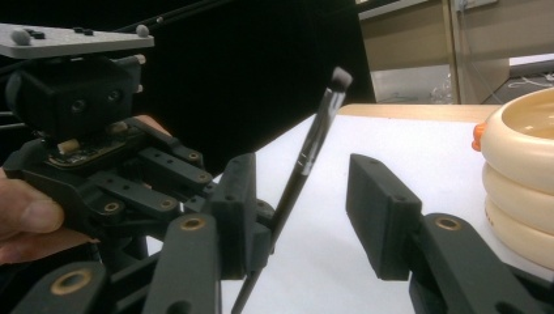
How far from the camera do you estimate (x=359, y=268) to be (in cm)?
25.0

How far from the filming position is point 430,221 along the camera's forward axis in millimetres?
70

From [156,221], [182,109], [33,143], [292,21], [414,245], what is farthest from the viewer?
[292,21]

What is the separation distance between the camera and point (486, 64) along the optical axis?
61.69 inches

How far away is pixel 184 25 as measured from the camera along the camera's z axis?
1.139 meters

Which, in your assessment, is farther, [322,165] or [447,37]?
[447,37]

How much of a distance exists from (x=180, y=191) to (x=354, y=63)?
1.374 metres

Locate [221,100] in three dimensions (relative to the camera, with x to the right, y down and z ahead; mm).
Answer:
(-241, -247, 1241)

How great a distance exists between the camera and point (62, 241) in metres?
0.165

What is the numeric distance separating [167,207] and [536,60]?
2.360m

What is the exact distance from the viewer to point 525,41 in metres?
1.256

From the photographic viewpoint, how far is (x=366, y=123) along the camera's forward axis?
498mm

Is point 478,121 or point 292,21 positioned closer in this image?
point 478,121

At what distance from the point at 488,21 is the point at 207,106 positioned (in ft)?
4.421

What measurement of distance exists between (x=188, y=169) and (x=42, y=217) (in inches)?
2.57

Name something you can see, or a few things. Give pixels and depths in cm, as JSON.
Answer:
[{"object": "brush", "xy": [314, 143], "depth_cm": 8.9}]

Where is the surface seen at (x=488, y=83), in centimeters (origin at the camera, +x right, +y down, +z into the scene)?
(120.4, -42.0, 160.5)

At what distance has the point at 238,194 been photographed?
73mm
